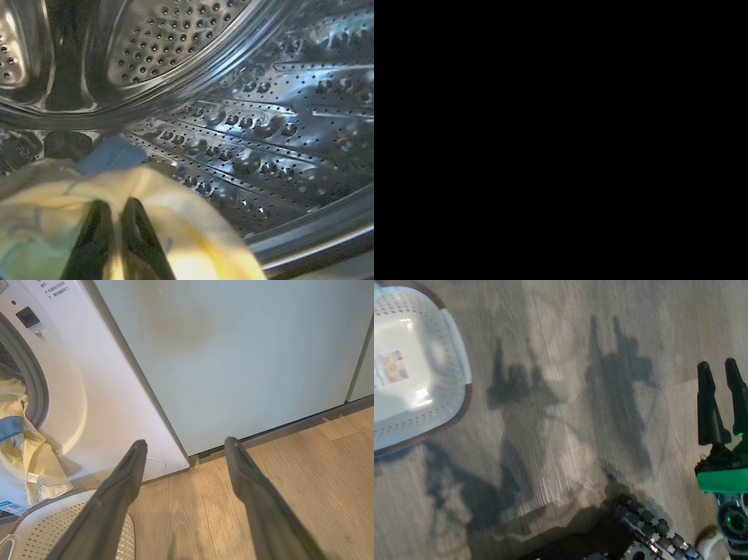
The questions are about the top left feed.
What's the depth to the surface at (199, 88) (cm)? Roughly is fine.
The depth is 36 centimetres.
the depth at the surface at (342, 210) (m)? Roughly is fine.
The camera is 0.18 metres from the surface at (342, 210).
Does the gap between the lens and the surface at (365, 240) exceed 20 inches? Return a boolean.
false
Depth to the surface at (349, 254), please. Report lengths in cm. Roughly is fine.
Close to 17 centimetres.
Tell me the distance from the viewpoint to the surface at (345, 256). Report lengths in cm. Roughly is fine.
Close to 17 centimetres.
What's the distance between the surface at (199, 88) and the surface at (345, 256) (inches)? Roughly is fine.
The distance is about 9 inches.
